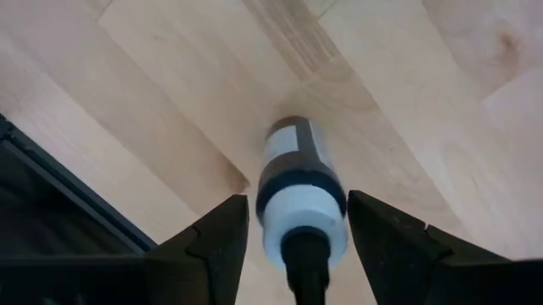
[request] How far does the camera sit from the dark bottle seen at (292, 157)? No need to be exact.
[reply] 104 mm
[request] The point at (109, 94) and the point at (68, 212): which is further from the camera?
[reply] The point at (68, 212)
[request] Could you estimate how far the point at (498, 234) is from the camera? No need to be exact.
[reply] 193 mm
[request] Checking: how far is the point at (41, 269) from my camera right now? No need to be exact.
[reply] 35 mm
